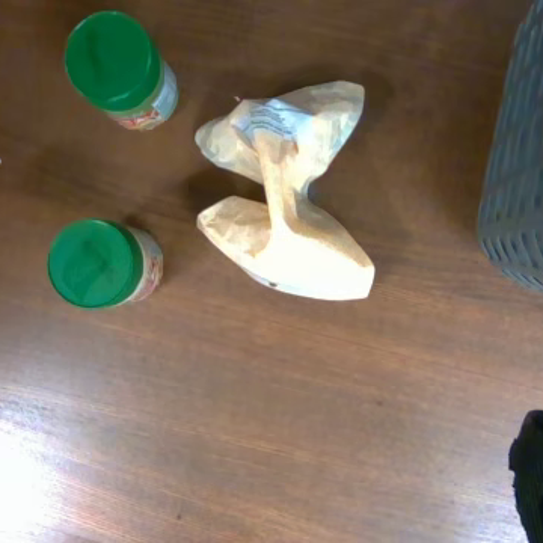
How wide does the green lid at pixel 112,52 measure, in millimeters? 71 mm.
